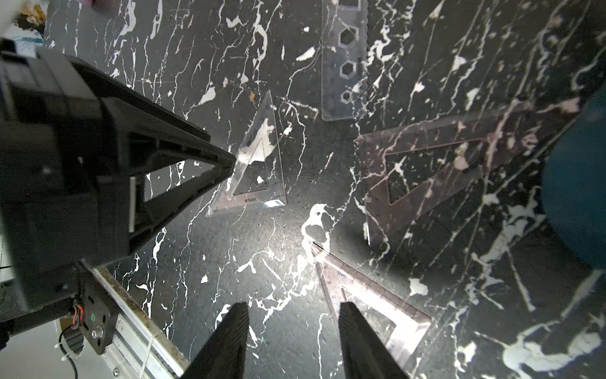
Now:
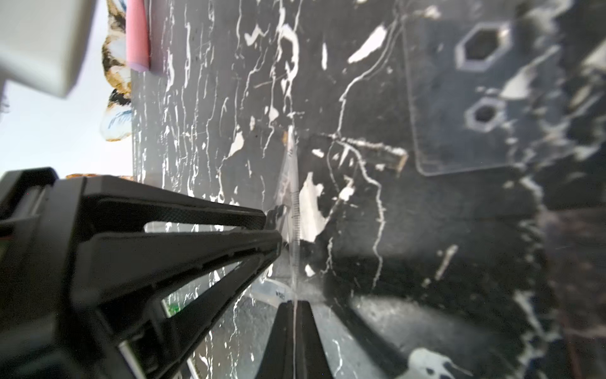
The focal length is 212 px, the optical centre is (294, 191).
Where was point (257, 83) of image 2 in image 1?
[233, 55]
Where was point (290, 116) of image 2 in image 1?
[256, 82]
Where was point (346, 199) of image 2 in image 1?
[287, 134]
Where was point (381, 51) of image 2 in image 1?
[312, 59]
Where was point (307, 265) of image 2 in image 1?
[258, 176]
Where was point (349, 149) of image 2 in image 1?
[291, 106]
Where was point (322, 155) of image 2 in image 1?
[275, 109]
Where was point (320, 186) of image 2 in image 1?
[272, 126]
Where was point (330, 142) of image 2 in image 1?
[281, 102]
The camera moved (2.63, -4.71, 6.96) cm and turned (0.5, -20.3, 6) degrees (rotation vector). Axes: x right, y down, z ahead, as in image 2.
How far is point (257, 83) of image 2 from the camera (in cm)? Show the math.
Match in image 1: (233, 55)
Lens distortion: small, but non-square pixels can throw off triangulation
Depth ~ 13.2 cm
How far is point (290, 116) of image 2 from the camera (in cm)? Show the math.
Match in image 1: (256, 82)
Lens distortion: small, but non-square pixels can throw off triangulation
Depth ~ 11.4 cm
